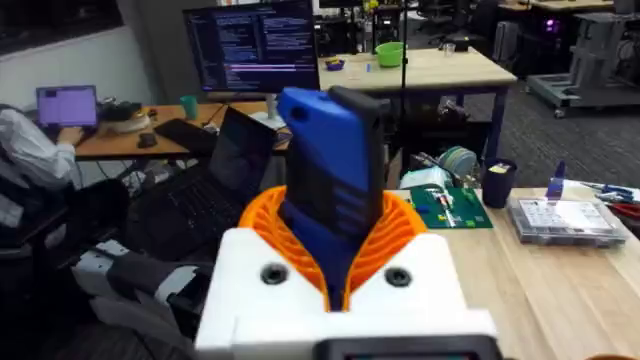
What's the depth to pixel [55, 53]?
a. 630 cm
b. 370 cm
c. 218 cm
c
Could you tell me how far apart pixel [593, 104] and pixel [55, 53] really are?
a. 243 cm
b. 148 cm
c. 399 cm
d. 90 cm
c
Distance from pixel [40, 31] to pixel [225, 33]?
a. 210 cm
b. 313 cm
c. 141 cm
c
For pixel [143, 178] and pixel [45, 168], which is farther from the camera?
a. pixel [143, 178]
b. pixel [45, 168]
a
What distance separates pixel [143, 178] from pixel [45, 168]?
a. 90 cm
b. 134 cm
b
